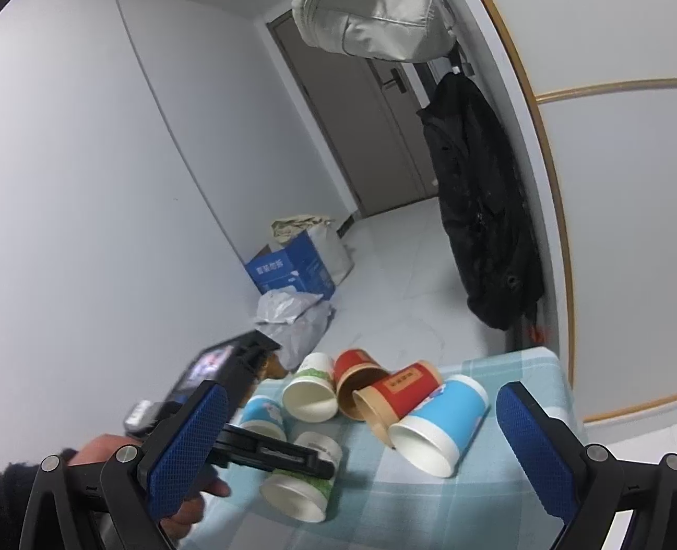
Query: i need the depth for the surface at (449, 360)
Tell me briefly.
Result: Looking through the camera, the surface at (449, 360) is about 37.8 in away.
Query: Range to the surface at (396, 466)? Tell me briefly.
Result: The depth of the surface at (396, 466) is 11.0 in.
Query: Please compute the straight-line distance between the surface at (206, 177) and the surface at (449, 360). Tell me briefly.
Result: The surface at (206, 177) and the surface at (449, 360) are 55.6 in apart.
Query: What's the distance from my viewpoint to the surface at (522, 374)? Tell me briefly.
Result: Looking through the camera, the surface at (522, 374) is about 11.6 in away.
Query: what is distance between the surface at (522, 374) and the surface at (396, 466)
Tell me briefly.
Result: From the surface at (522, 374) to the surface at (396, 466) it is 6.5 in.
